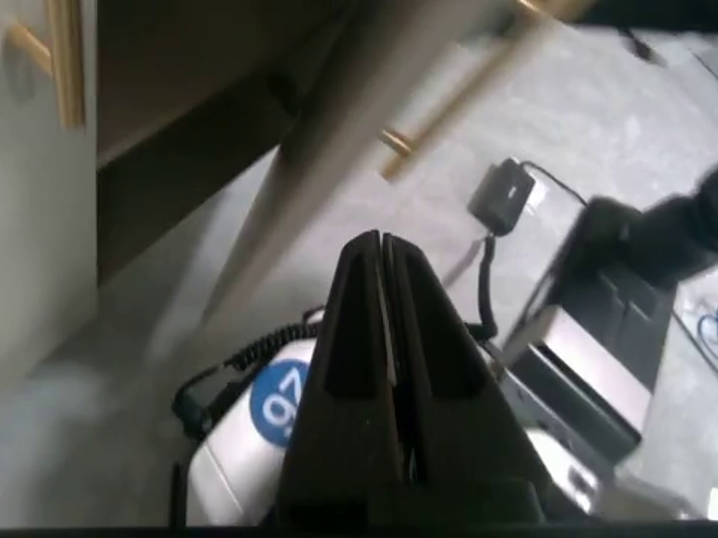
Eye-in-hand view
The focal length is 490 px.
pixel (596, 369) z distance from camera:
0.445 m.
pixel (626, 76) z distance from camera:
1.926 m.
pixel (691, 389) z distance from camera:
1.272 m.
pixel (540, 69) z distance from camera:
1.578 m.
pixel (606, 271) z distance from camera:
0.508 m.
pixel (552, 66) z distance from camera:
1.623 m.
